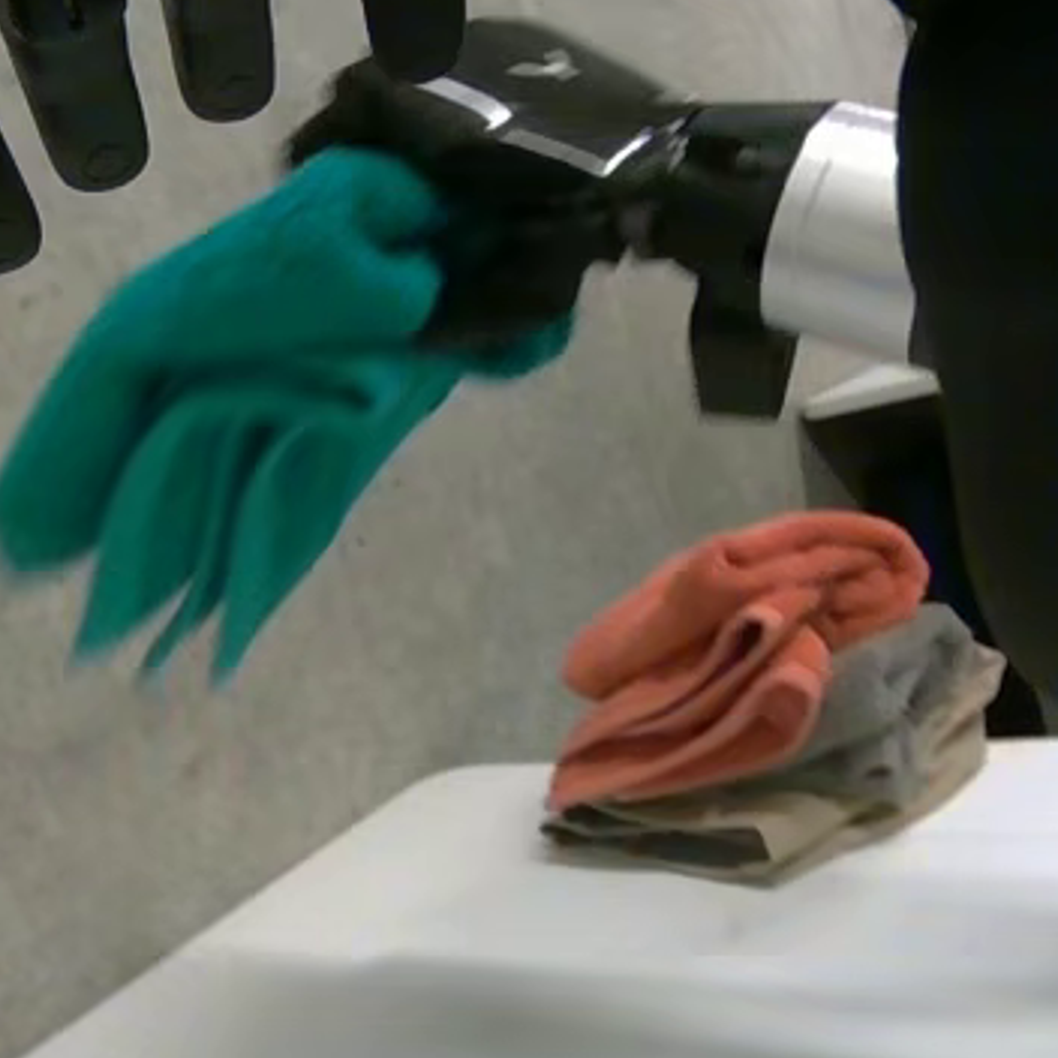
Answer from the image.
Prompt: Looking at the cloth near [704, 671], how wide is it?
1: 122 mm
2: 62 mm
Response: 1

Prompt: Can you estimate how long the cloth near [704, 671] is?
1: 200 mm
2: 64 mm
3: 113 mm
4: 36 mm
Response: 1

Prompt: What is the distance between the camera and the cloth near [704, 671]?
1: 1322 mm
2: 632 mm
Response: 2

